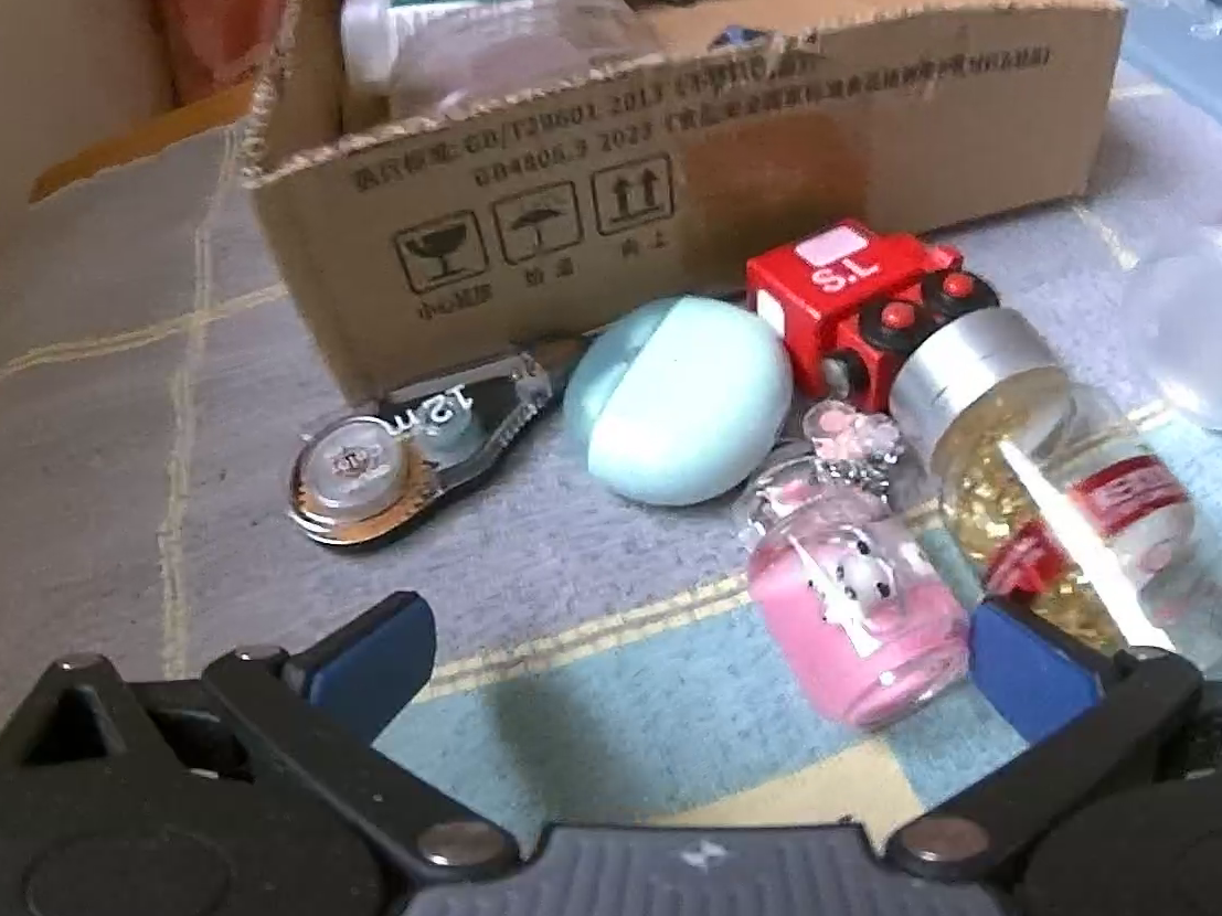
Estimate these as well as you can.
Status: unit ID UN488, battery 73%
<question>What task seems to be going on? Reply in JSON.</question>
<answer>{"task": "reaching with an open gripper towards small items on a cloth, perhaps to pick one up"}</answer>
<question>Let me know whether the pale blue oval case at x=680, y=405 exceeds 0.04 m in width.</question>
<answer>yes</answer>
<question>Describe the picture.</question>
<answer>A gripper with blue pads faces a cluttered patterned cloth holding a cardboard box, a correction tape, a pale blue rounded object, a red toy train and some small clear containers.</answer>
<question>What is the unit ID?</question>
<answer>UN488</answer>
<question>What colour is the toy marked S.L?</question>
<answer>It is red with some black parts.</answer>
